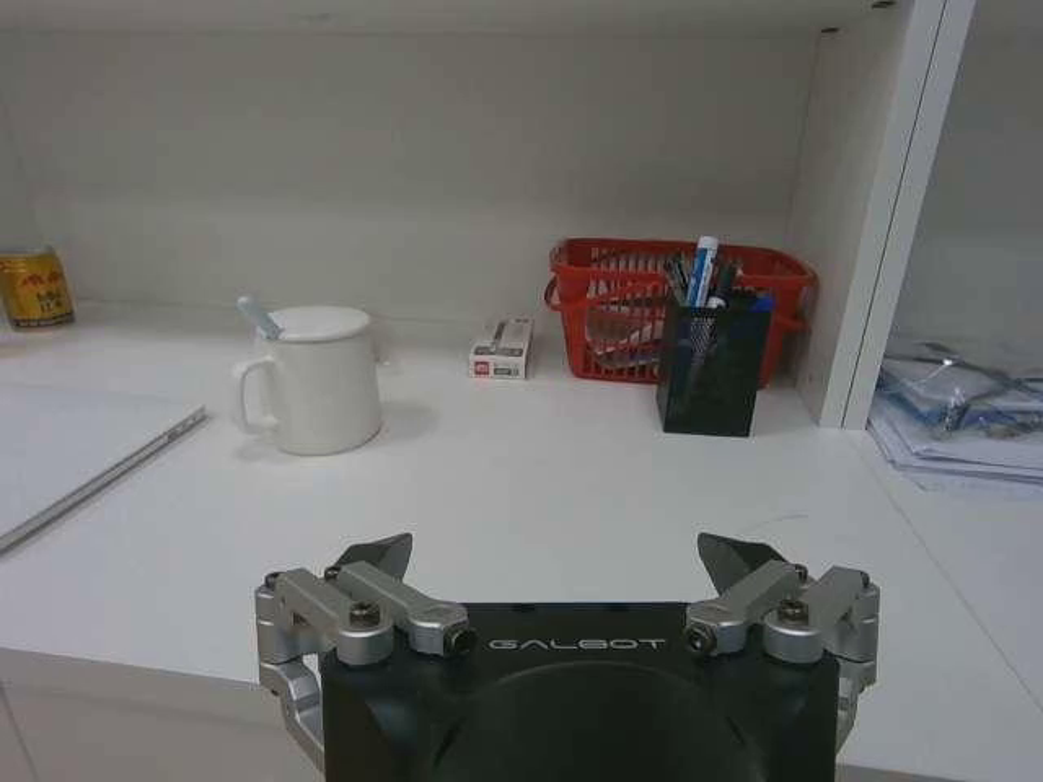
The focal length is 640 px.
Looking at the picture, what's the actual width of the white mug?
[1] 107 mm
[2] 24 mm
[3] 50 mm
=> [1]
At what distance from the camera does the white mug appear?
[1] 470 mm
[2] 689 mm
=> [1]
